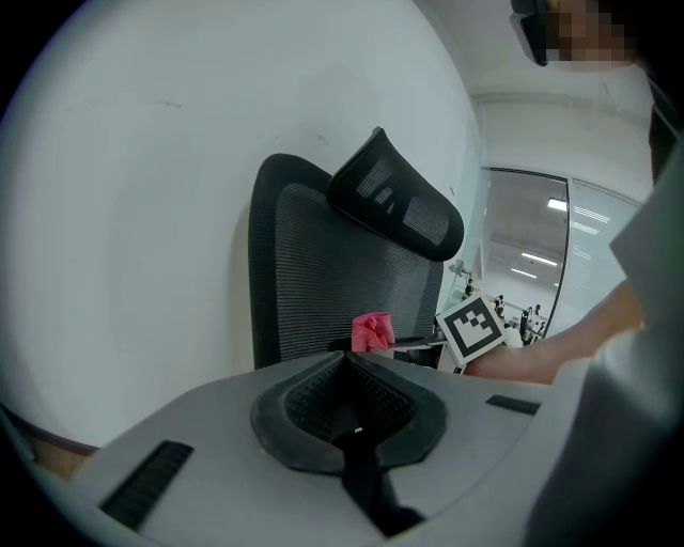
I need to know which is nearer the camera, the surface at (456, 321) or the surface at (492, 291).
Pretty sure it's the surface at (456, 321).

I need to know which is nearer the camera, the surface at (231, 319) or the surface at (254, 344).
Pretty sure it's the surface at (254, 344).

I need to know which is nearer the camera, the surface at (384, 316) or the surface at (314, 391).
Pretty sure it's the surface at (314, 391).

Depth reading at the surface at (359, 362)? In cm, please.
It's 9.0 cm away.

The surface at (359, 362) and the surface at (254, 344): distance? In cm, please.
About 14.7 cm apart.

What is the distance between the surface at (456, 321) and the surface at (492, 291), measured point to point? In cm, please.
Around 700.4 cm, point to point.

